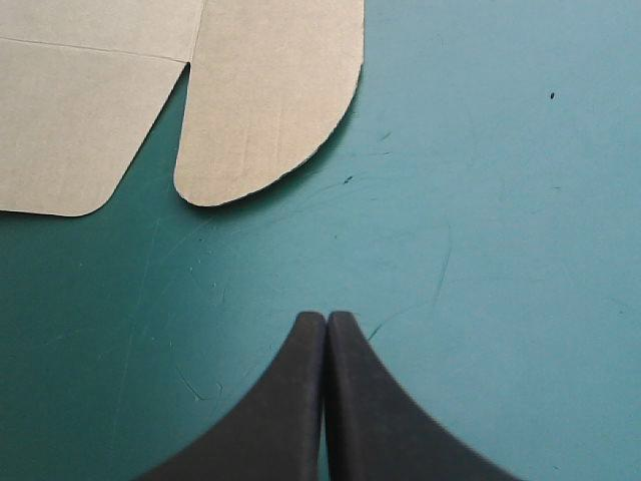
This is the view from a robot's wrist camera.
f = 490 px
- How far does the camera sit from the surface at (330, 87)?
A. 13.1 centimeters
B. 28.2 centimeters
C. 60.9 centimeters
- B
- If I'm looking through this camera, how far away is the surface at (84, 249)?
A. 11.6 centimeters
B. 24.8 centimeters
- B
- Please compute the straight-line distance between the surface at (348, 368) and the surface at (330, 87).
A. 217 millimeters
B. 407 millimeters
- A
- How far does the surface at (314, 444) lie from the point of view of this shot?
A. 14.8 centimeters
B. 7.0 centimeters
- B
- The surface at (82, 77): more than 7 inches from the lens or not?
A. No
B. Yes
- B
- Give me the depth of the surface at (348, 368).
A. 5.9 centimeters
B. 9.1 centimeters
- B
